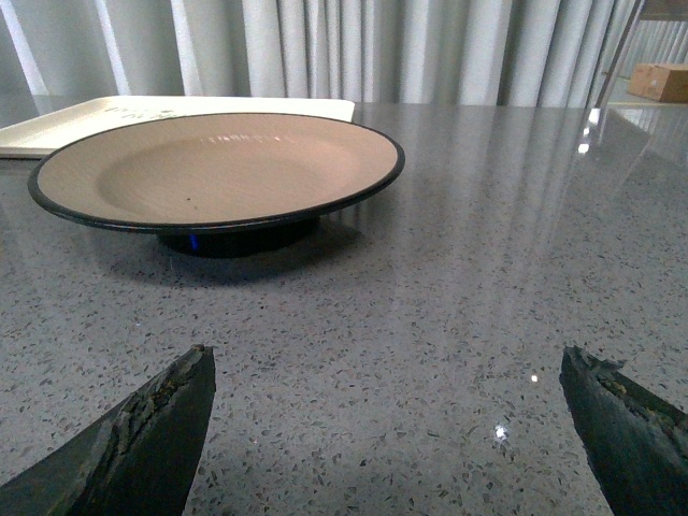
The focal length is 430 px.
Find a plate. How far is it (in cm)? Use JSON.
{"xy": [223, 172], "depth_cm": 32.9}
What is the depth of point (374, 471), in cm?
13.9
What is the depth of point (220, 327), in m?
0.202
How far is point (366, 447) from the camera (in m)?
0.146
